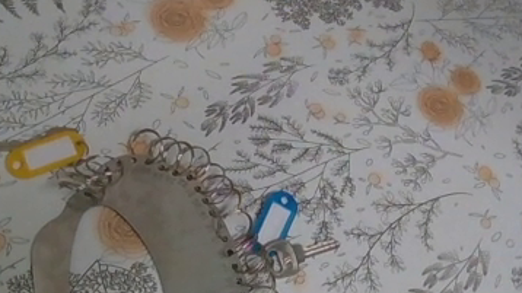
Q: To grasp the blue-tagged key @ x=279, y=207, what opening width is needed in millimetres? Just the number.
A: 23
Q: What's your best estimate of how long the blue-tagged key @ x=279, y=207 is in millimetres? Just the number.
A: 39
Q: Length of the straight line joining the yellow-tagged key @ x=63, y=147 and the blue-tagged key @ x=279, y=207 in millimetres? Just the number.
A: 146
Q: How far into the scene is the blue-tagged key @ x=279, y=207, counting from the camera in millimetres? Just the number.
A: 382
